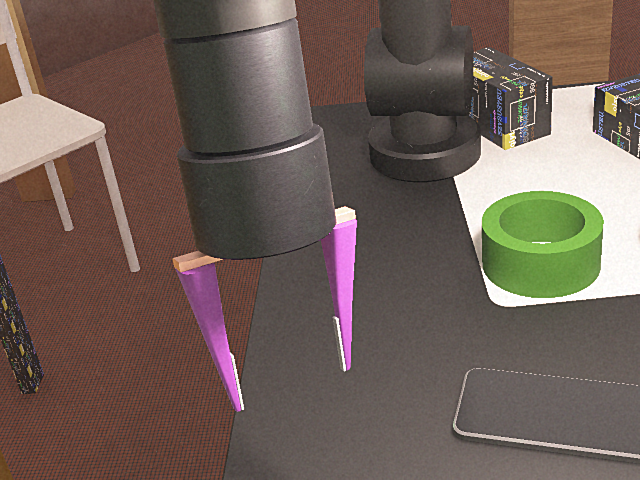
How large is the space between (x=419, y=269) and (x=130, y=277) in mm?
1848

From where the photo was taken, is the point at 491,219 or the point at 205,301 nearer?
the point at 205,301

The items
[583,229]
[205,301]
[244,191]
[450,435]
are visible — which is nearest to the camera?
[244,191]

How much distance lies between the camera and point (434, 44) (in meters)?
0.929

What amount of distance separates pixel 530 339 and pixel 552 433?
11.8 cm

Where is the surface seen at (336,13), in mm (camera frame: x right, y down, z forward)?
(80, -1098, 4351)

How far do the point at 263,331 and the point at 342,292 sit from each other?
10.15 inches

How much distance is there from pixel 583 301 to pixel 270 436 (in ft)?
0.989

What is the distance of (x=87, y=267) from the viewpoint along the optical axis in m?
2.659

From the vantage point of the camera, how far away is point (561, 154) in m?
1.013

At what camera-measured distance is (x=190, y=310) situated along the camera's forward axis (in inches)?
95.12

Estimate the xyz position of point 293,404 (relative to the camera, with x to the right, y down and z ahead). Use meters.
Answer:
(-0.021, 0.132, 0.717)

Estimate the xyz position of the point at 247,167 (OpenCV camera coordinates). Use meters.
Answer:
(-0.038, -0.038, 0.472)

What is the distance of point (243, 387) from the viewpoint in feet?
2.433

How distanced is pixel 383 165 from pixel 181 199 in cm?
201.1

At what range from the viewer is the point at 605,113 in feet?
3.330

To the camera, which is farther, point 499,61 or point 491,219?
point 499,61

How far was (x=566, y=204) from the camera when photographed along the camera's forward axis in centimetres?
83.4

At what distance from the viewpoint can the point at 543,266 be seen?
0.777 m

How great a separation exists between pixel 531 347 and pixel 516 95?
0.367 meters

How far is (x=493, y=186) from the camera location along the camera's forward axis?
970mm

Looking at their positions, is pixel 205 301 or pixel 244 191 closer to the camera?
pixel 244 191

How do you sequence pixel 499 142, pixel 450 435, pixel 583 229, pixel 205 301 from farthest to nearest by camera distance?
1. pixel 499 142
2. pixel 583 229
3. pixel 450 435
4. pixel 205 301
